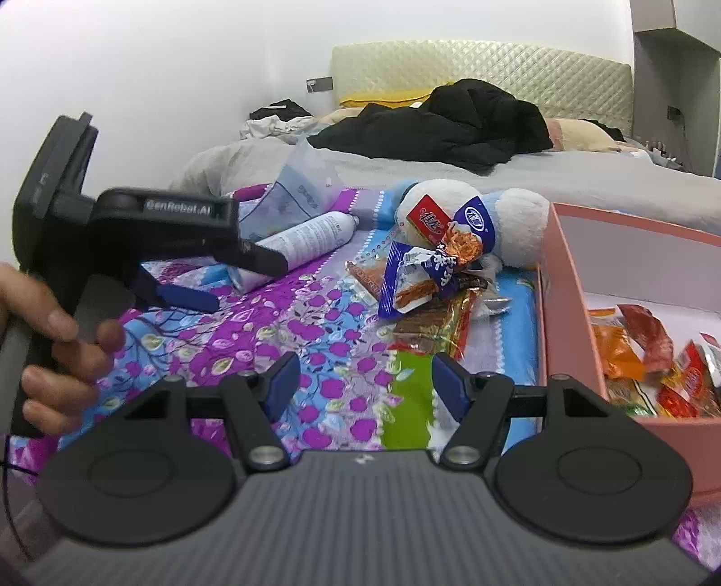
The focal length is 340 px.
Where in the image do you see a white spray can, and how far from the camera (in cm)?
[311,238], 49.5 cm

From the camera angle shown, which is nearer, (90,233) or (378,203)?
(90,233)

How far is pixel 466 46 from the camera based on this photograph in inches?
58.29

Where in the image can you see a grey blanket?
(586, 180)

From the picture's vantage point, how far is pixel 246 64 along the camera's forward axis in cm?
165.5

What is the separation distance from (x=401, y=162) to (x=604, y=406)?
29.39 inches

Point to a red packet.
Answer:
(428, 221)

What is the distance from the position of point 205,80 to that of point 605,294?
1.861 metres

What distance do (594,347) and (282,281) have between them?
40.4 cm

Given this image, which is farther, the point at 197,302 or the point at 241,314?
the point at 241,314

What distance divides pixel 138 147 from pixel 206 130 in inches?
18.06

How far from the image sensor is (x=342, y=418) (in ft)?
0.868

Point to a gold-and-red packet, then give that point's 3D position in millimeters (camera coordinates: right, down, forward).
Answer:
[432, 320], at (72, 45, 359)

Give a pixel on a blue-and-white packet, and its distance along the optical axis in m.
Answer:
[405,280], 0.381 m

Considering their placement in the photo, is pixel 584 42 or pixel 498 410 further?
pixel 584 42

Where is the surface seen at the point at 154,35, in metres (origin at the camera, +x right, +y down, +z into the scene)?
(-0.953, -1.098, 0.975)

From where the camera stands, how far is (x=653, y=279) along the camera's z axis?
1.072ft

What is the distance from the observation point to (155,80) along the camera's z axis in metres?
1.075

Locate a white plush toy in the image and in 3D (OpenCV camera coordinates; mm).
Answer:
[517,216], at (194, -80, 393)

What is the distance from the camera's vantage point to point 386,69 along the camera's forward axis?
1.664 meters

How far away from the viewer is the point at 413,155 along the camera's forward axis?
0.754m

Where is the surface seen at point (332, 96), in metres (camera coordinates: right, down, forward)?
(-0.212, -1.169, 1.911)

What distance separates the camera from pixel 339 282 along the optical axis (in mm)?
451
